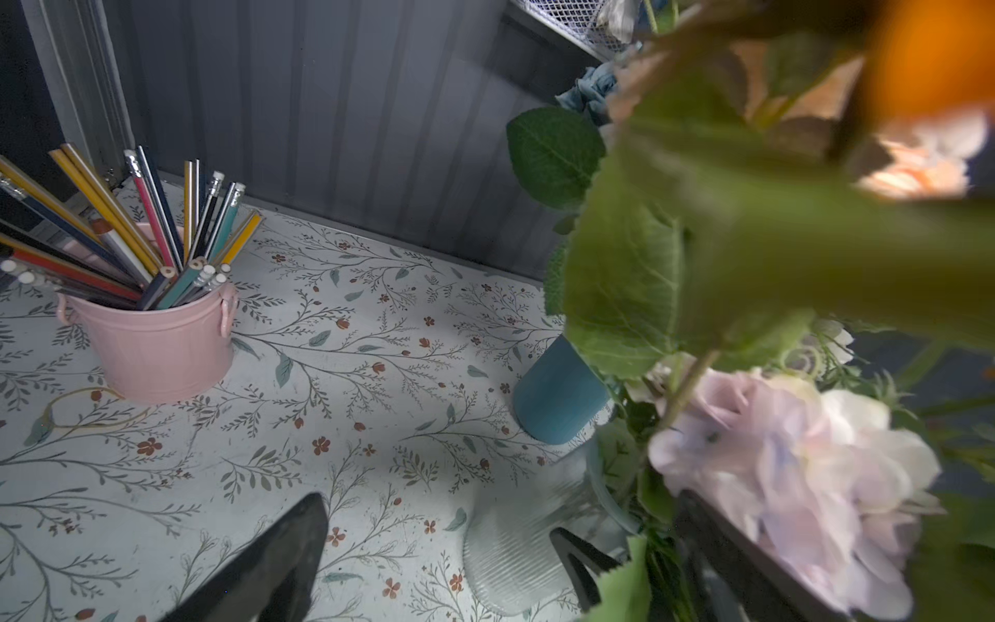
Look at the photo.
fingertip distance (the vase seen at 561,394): 0.320 m
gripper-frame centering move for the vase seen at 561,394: right: 0.077 m, down: 0.172 m
